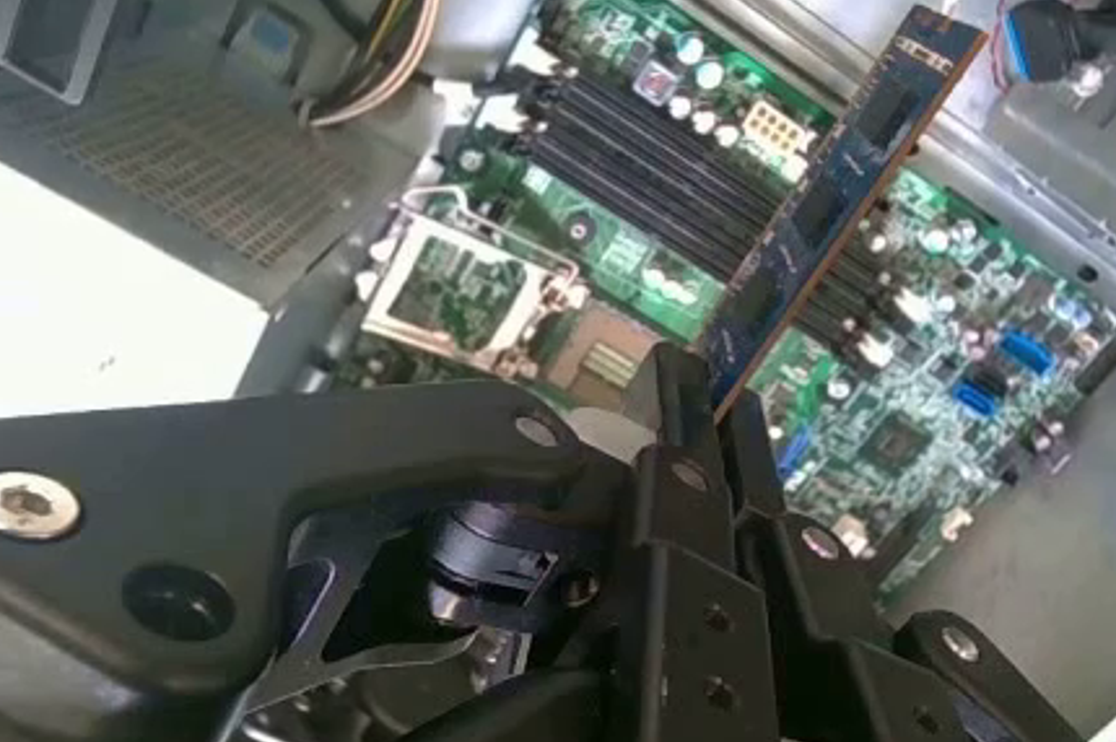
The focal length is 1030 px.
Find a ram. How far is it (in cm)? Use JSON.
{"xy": [857, 175], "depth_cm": 14.6}
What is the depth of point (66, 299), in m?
0.226
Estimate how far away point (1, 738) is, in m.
0.064
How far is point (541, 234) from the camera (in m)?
0.361
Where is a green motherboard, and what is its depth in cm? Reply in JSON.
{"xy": [922, 408], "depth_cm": 39.3}
